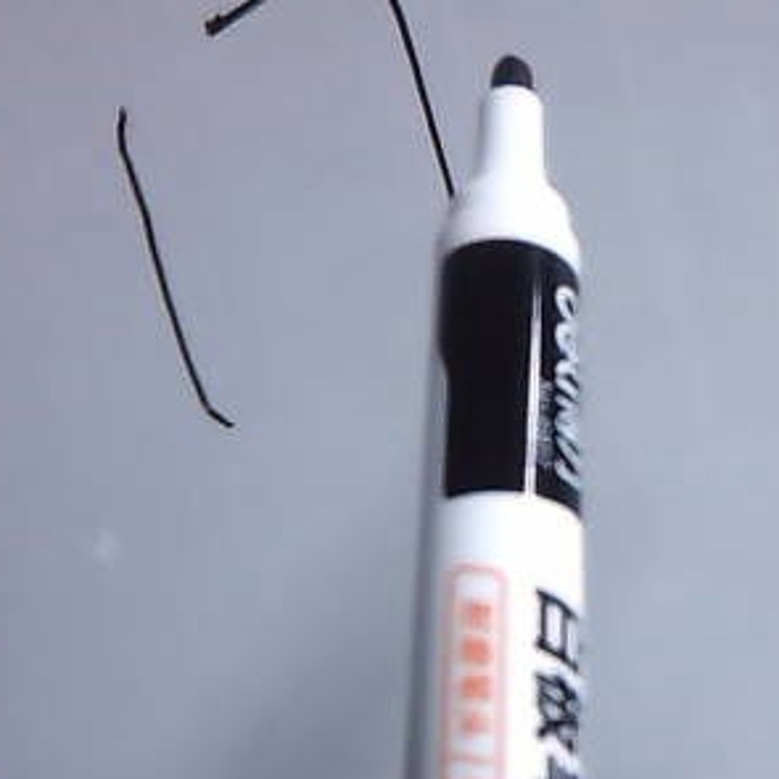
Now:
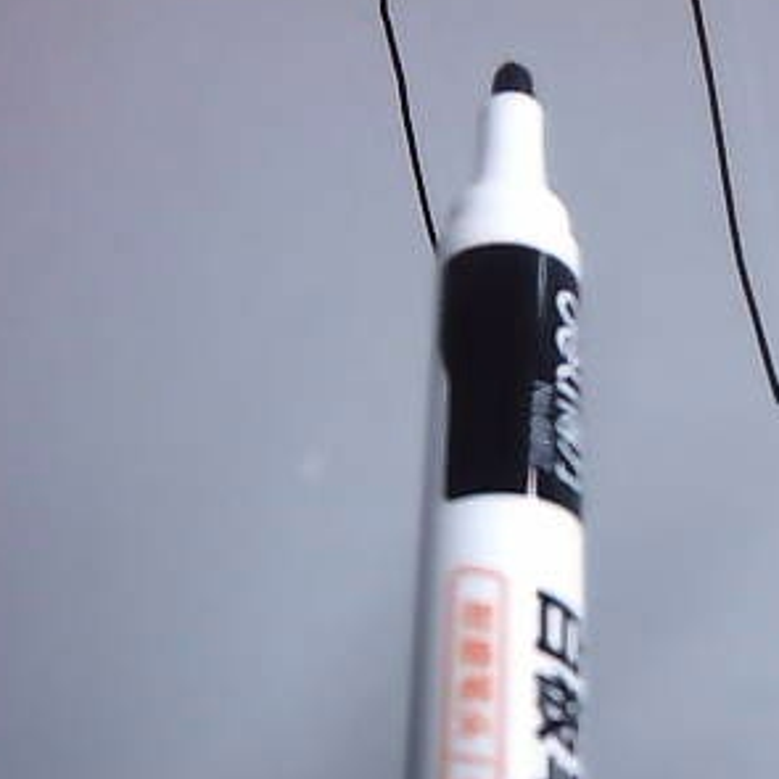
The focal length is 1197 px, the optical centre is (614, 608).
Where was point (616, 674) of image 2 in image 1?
out of view
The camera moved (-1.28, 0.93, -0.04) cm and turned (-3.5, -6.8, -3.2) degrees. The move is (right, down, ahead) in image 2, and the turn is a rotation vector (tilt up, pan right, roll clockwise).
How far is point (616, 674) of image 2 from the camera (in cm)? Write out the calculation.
In image 1: out of view, so can't triangulate
Estimated depth ≈ 35.9 cm
